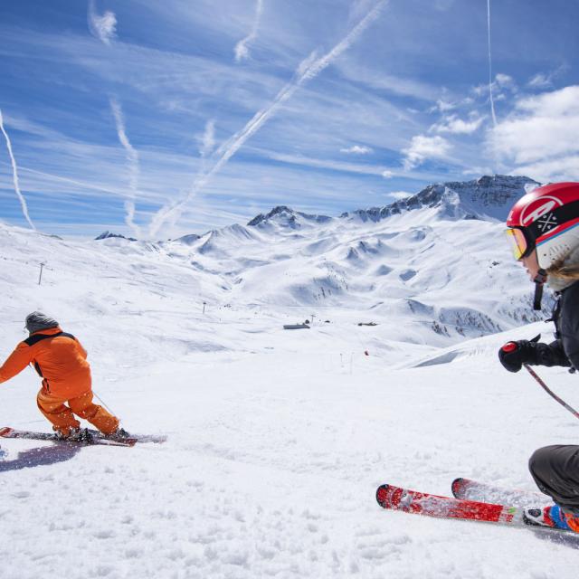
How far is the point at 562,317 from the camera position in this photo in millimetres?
2748

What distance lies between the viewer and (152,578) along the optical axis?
8.20 ft

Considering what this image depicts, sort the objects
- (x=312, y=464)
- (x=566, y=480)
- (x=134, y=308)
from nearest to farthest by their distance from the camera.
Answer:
(x=566, y=480)
(x=312, y=464)
(x=134, y=308)

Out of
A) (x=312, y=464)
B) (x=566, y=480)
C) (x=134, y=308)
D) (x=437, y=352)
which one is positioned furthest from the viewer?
(x=134, y=308)

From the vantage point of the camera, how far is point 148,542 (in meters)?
2.89

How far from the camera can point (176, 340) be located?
37.7 metres

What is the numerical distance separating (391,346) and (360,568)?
58.7 m

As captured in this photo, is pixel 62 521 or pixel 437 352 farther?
pixel 437 352

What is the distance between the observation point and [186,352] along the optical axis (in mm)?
36125

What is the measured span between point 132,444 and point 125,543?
3432 mm

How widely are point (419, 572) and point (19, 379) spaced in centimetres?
2169

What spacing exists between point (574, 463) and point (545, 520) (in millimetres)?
704

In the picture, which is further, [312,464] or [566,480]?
[312,464]

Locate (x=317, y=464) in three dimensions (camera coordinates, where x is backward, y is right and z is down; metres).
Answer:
(-5.21, 0.35, 2.21)

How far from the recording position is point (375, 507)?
3.87 m

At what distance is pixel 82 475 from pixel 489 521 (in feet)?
12.5

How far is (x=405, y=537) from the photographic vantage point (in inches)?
120

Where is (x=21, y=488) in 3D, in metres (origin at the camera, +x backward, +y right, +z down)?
(-3.70, -2.41, 1.79)

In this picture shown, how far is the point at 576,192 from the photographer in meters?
3.05

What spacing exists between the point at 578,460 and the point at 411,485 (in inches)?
81.1

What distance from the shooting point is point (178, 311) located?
220ft

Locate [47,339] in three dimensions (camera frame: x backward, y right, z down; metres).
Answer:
(-5.82, -3.42, 0.71)
